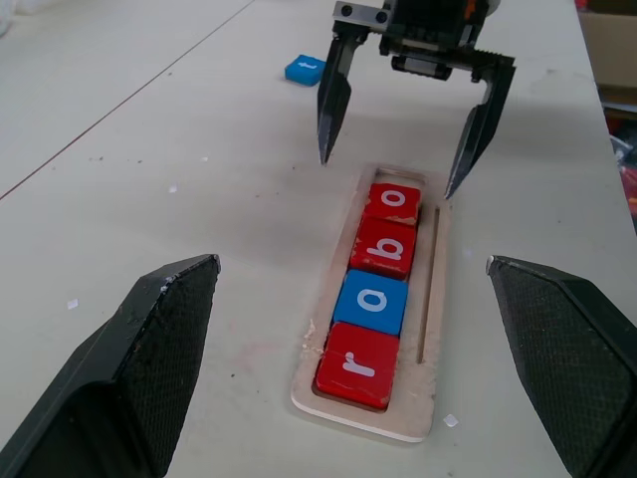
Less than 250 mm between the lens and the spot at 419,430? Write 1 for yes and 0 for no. 1
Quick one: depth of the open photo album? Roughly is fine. Can't see any open photo album.
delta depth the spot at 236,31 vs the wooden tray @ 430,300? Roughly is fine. 219 mm.
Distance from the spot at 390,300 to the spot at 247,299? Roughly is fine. 70 mm.
